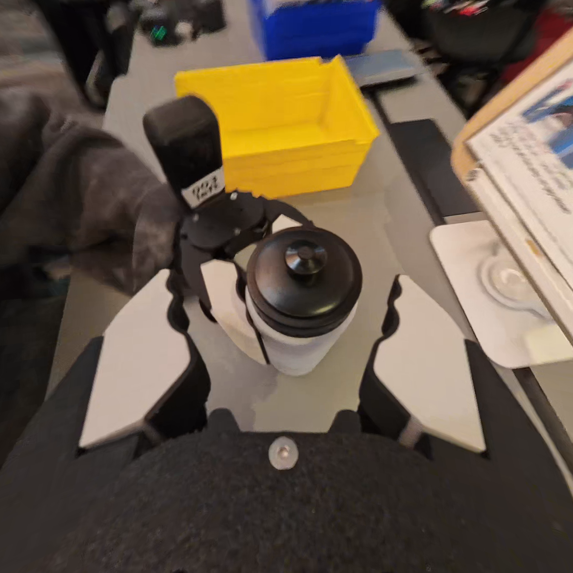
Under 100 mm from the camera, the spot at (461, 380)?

Yep

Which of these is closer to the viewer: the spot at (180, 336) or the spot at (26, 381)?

The spot at (180, 336)

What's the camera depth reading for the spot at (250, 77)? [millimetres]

Around 415 mm

